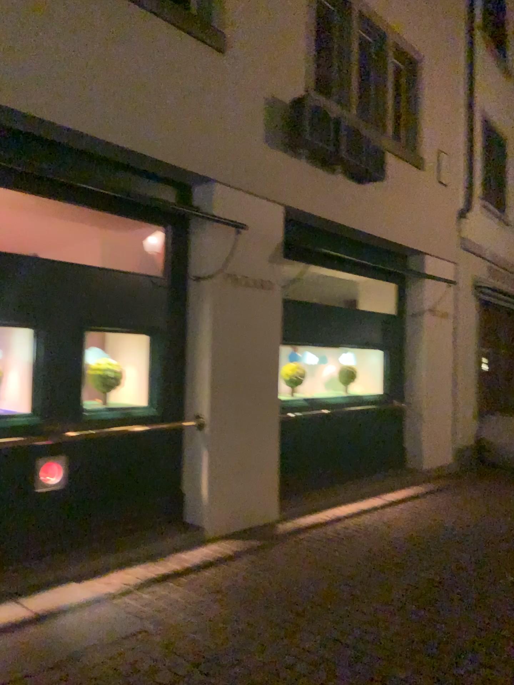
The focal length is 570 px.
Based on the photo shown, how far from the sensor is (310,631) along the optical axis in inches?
133

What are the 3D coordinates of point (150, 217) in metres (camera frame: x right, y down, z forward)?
(-0.87, -0.97, 4.69)

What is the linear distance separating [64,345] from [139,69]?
2.19m

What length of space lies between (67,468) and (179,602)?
1340 mm

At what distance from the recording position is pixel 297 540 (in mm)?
4961

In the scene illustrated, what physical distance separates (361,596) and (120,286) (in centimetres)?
296

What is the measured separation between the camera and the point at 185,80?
4762 millimetres

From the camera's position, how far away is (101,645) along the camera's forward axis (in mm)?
3053

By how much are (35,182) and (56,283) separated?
2.40 ft

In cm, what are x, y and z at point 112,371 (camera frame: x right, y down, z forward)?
(-118, 30, 472)

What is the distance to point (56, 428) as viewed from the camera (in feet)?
13.9

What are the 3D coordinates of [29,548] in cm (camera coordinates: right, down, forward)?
(-158, 149, 400)

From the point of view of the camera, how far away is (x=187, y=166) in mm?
4730

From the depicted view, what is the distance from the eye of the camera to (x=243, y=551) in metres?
4.64

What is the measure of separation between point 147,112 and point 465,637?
4232 millimetres

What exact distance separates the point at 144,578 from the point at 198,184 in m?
3.05

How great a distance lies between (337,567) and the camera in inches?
173

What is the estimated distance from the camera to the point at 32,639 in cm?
306
